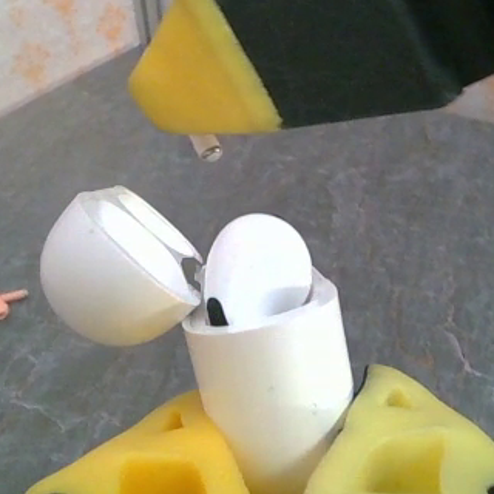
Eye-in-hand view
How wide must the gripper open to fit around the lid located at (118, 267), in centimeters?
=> 1.9 centimeters
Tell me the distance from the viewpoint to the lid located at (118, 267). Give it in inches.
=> 2.7 inches
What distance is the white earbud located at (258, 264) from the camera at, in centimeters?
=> 7.8 centimeters
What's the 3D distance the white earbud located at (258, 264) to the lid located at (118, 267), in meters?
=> 0.018 meters
